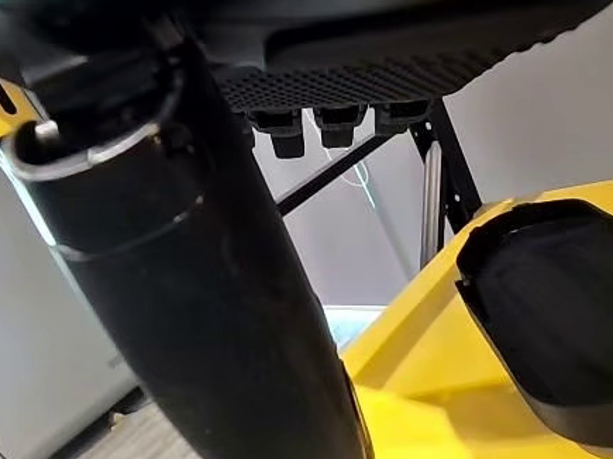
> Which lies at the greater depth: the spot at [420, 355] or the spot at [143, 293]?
spot at [420, 355]
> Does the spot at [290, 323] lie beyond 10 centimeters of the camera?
no
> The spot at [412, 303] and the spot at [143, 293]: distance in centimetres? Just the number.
45
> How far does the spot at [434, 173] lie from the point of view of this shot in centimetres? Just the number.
66
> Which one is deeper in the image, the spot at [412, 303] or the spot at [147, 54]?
spot at [412, 303]
